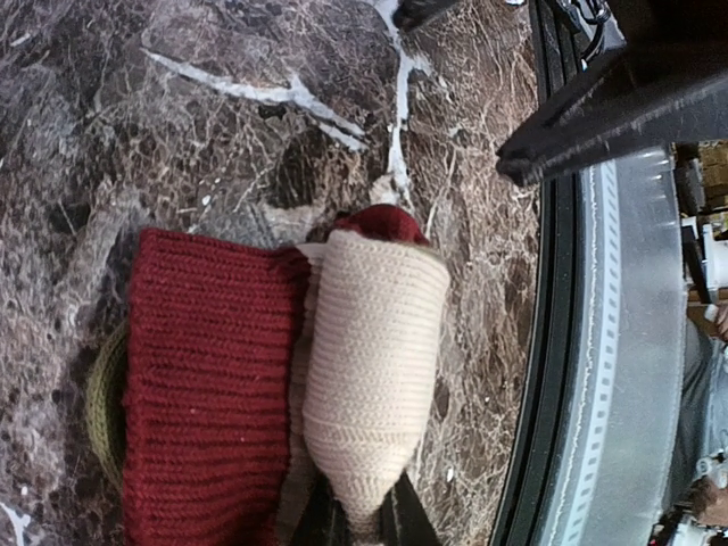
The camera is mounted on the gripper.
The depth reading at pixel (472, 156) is fifteen centimetres.
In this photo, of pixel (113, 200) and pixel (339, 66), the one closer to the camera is pixel (113, 200).
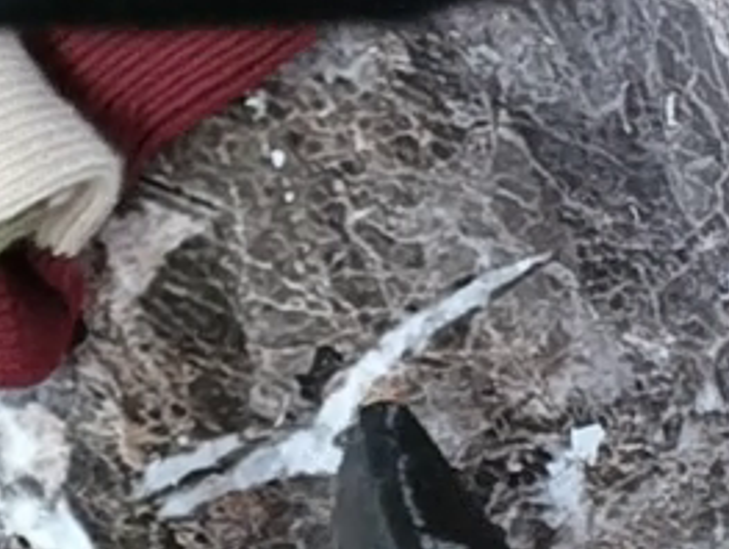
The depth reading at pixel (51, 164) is eleven centimetres.
